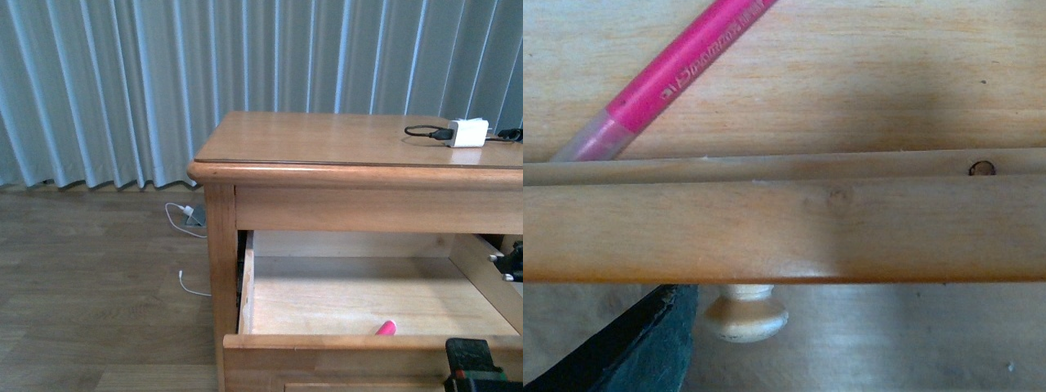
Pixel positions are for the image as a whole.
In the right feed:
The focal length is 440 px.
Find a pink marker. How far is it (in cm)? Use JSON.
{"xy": [688, 50], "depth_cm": 14.9}
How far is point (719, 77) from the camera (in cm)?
15.6
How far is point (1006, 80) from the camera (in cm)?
15.2
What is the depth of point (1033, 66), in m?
0.153
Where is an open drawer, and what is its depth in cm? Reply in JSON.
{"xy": [831, 227], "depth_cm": 6.8}
